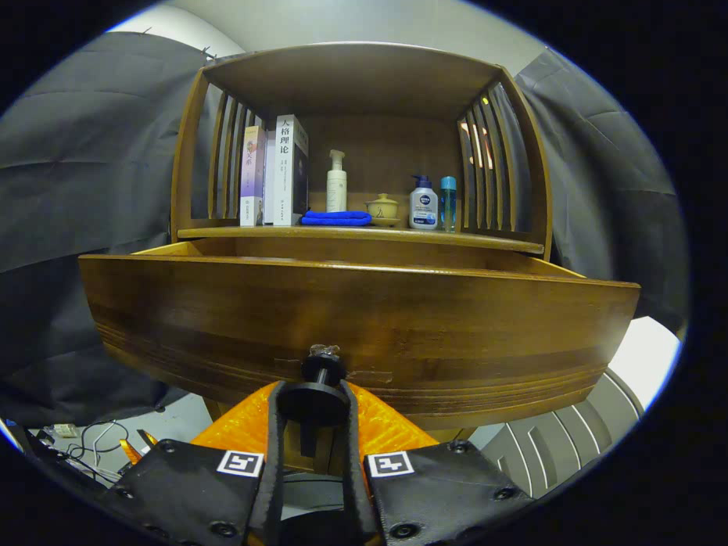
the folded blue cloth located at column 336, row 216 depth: 48 cm
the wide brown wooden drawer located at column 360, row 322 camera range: 14 cm
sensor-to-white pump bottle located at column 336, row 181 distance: 52 cm
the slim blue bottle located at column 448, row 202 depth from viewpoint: 54 cm
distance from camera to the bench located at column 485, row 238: 31 cm
